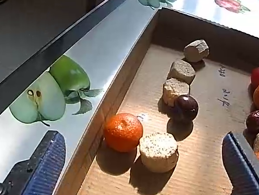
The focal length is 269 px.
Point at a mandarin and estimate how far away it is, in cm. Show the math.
Position in the image: (122, 132)
Endpoints: (103, 133), (143, 133)
Size in the image = 143 - 103 = 40 px
True size ≈ 3.3 cm
Depth = focal length × true size / size in the image = 269 × 3.3 / 40 = 22.2 cm
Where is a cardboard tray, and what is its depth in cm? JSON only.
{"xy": [76, 157], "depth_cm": 17.7}
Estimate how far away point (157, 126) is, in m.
0.25
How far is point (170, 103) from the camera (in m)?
0.27
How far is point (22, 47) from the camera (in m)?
1.44
